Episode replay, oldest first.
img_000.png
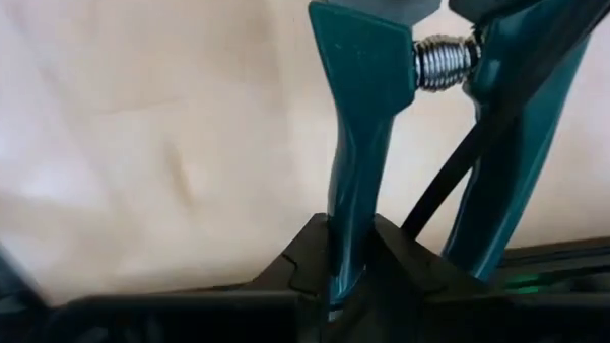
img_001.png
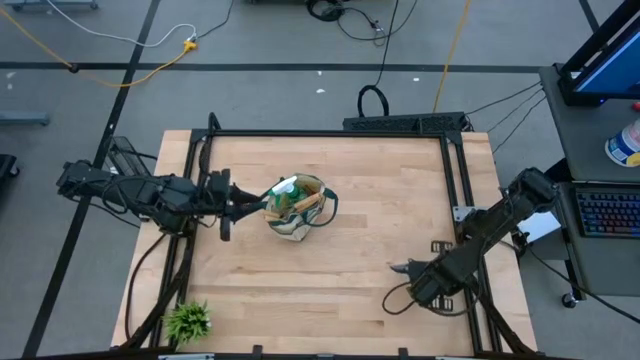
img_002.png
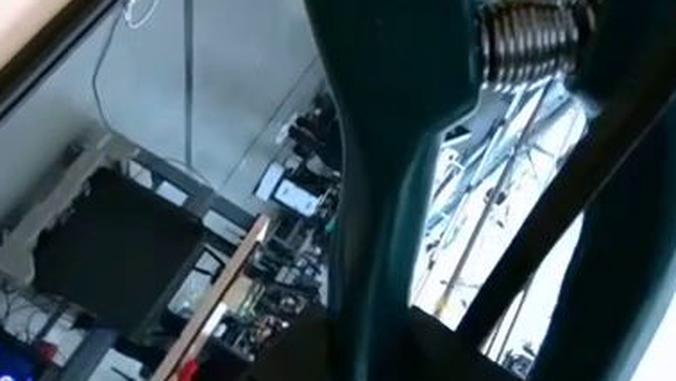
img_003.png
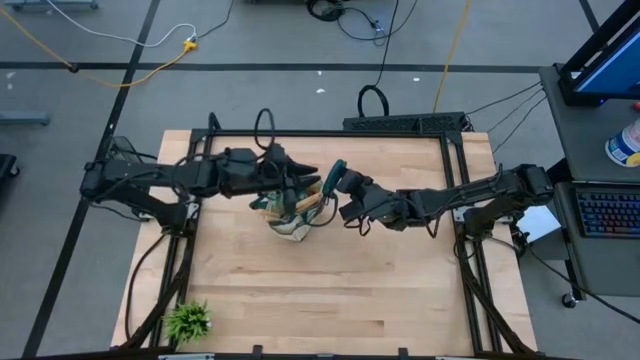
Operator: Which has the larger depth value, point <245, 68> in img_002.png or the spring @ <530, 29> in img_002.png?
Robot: point <245, 68> in img_002.png
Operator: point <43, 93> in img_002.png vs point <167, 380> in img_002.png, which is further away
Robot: point <167, 380> in img_002.png
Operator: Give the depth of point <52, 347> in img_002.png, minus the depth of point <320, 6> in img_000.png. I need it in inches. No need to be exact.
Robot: 85
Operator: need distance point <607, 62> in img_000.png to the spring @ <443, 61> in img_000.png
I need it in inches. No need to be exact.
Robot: 6
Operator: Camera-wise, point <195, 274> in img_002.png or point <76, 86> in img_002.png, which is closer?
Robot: point <76, 86> in img_002.png
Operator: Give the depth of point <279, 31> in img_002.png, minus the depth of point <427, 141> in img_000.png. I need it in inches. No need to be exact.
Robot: 162
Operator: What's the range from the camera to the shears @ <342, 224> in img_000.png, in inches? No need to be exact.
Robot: 3
